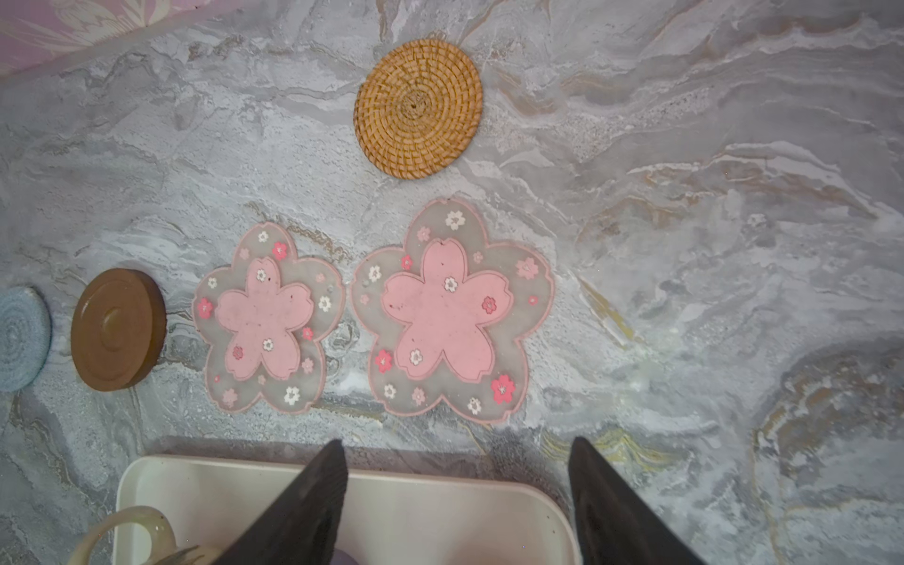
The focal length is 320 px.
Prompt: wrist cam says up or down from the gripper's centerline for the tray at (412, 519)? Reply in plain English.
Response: Going by the hand-eye camera, the hand must shift toward the tray down.

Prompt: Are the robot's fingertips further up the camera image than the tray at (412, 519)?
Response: Yes.

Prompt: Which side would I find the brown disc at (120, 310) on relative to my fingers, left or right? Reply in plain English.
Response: The brown disc at (120, 310) is positioned to the gripper's left.

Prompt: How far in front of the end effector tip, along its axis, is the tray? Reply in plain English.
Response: Along where the gripper points, the separation between its tips and the tray is 2.6 inches.

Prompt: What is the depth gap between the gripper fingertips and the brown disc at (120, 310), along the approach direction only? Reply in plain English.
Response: Along the gripper's pointing direction, the brown disc at (120, 310) lies ahead of the fingertips by 7.9 inches.

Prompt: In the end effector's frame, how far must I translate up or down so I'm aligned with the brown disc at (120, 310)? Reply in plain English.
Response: The up/down offset of the brown disc at (120, 310) from the tool axis, in the gripper's frame, is 3.1 inches down.

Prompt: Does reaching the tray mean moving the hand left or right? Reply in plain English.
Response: To bring the tool in line with the tray, nudge it left.

